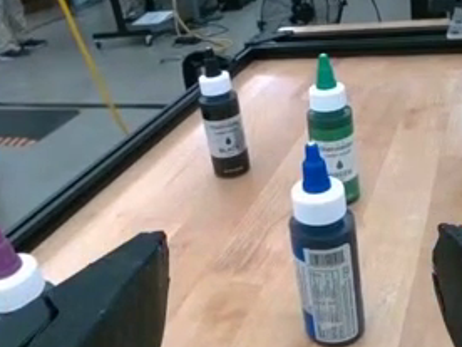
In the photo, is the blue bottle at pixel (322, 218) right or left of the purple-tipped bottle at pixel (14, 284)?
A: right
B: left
A
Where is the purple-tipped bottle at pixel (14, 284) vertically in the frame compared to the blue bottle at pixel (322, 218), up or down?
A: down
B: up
A
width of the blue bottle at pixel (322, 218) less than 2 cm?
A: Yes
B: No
B
